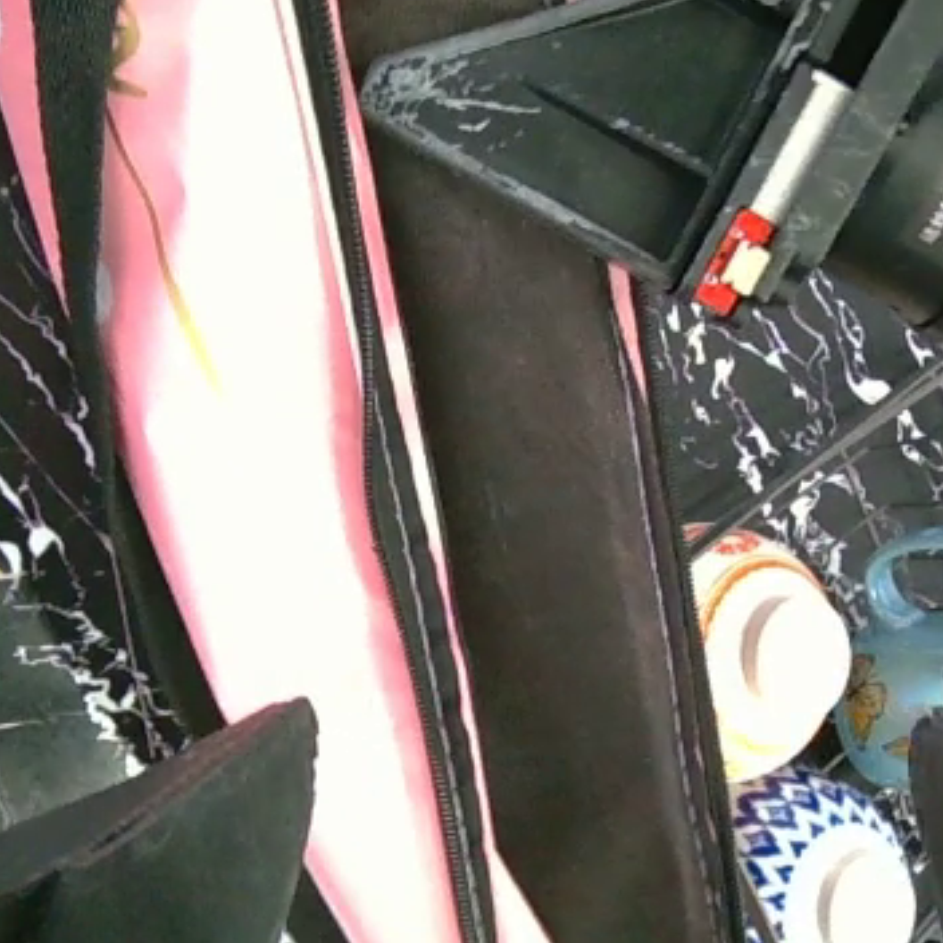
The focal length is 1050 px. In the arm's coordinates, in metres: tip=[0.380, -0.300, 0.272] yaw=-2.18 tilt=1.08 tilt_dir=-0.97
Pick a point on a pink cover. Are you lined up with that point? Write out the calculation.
Pink cover: at (223, 287)
Spot straight below the gripper: (205, 706)
Offset right in the image ≈ -0.032 m
Offset up in the image ≈ 0.097 m
Image right, in the arm's axes = (cos(yaw), sin(yaw)) = (cos(-2.18), sin(-2.18)) = (-0.572, -0.820)
Image up, in the arm's axes = (-sin(yaw), cos(yaw)) = (0.820, -0.572)
Move = offset right × image right + offset up × image up = -0.032 × (-0.572, -0.820) + 0.097 × (0.820, -0.572) = (0.098, -0.029) m
New position = tip + move = (0.380, -0.300) + (0.098, -0.029) = (0.478, -0.329) m
Length of the move = √(0.098² + (-0.029)²) = 0.102 m
Lined up (within 0.02 m)? 0.102 ≥ 0.02, so no
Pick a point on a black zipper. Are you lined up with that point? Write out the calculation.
Black zipper: at (389, 488)
Spot straight below the gripper: (205, 706)
Offset right in the image ≈ 0.007 m
Offset up in the image ≈ 0.054 m
Image right, in the arm's axes = (cos(yaw), sin(yaw)) = (cos(-2.18), sin(-2.18)) = (-0.572, -0.820)
Image up, in the arm's axes = (-sin(yaw), cos(yaw)) = (0.820, -0.572)
Move = offset right × image right + offset up × image up = 0.007 × (-0.572, -0.820) + 0.054 × (0.820, -0.572) = (0.040, -0.037) m
New position = tip + move = (0.380, -0.300) + (0.040, -0.037) = (0.420, -0.337) m
Length of the move = √(0.040² + (-0.037)²) = 0.054 m
Lined up (within 0.02 m)? 0.054 ≥ 0.02, so no
